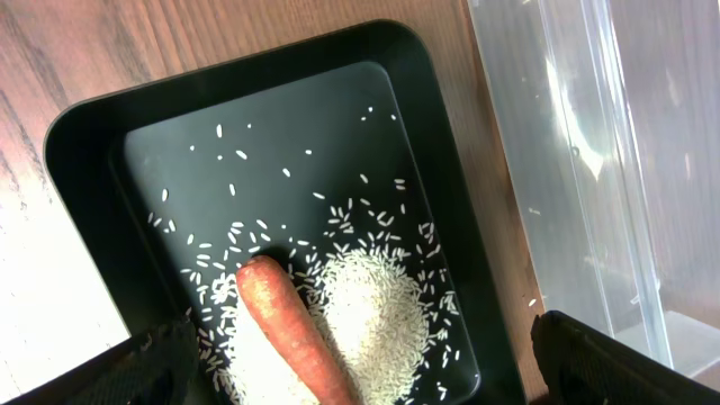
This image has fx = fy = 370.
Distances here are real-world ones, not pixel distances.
Q1. what is distance between pixel (235, 97) and pixel (128, 258)
A rough figure will do. Say it as you would aloud.
A1. four inches

Q2. Looking at this photo, what's the depth of pixel (128, 258)? A rough figure will do. Say it as you would aloud.
A2. seven inches

Q3. Depth reading at pixel (385, 25)? A rough figure will do. Say it as you would aloud.
A3. seven inches

Q4. Check which of pixel (393, 341) and pixel (235, 97) is farther from the camera.
A4. pixel (393, 341)

